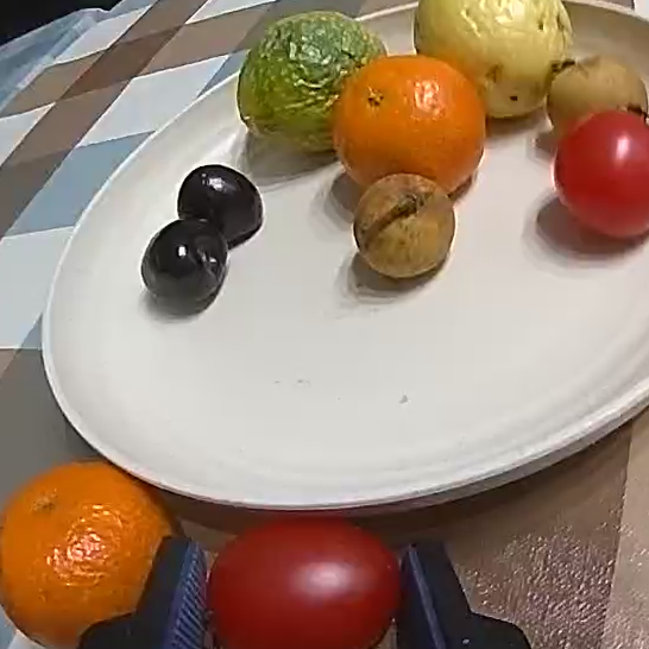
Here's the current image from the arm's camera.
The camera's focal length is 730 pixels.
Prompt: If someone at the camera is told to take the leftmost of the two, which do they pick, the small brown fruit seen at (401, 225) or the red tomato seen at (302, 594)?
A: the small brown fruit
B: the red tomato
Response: B: the red tomato

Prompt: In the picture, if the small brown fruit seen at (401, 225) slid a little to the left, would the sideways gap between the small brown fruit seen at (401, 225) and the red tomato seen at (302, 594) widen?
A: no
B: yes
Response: A: no

